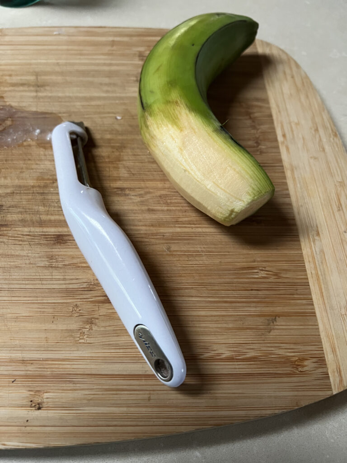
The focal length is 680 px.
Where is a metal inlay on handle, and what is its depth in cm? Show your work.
Location: (153, 352)
Opposite edges: (137, 325), (170, 380)
Apparent size = sqrt((170 - 137)**2 + (380 - 325)**2) = 64 px
True size ~ 3.8 cm
Depth = focal length * true size / apparent size = 680 * 3.8 / 64 = 40.4 cm
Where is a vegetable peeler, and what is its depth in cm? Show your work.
Location: (114, 258)
Opposite edges: (53, 131), (175, 385)
Apparent size = sqrt((175 - 53)**2 + (385 - 131)**2) = 282 px
True size ~ 17.4 cm
Depth = focal length * true size / apparent size = 680 * 17.4 / 282 = 42.0 cm
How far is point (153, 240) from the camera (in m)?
0.47
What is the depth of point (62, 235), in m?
0.46
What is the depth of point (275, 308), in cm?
44.7
